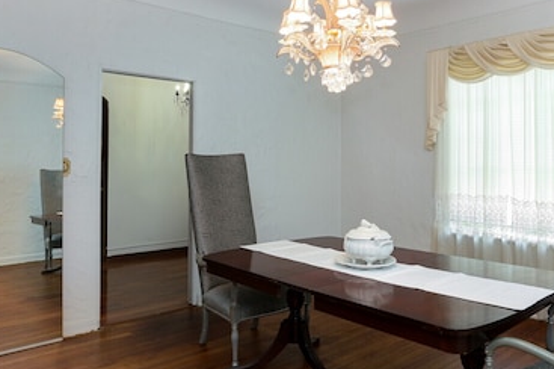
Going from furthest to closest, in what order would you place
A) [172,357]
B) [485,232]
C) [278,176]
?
[278,176] > [485,232] > [172,357]

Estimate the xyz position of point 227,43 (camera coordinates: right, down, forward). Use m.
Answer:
(-0.43, -1.27, 4.13)

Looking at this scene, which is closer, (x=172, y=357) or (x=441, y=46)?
(x=172, y=357)

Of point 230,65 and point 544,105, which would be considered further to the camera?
point 230,65

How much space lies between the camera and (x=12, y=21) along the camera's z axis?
10.6 feet

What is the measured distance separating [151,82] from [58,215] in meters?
3.34

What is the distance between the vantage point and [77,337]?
3.44m

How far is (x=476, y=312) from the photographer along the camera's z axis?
155 cm

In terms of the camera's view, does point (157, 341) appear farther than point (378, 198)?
No

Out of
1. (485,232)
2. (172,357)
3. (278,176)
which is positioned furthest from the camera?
(278,176)

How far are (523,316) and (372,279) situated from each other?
2.29 ft

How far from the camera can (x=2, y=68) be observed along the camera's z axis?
3.27 m

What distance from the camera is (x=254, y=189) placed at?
4.33 metres

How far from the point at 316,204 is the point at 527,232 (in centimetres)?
213

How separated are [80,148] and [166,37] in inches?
44.1

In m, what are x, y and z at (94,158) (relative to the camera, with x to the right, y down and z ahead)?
(-1.30, -0.20, 3.52)

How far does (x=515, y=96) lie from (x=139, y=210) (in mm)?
4871

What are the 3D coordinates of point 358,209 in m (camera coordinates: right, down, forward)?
(0.88, 0.26, 4.75)

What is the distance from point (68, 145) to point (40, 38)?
742 millimetres

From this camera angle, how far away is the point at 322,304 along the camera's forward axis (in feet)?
6.27

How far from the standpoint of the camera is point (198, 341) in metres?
3.27

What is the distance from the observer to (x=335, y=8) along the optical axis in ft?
6.71

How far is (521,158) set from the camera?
3295 millimetres
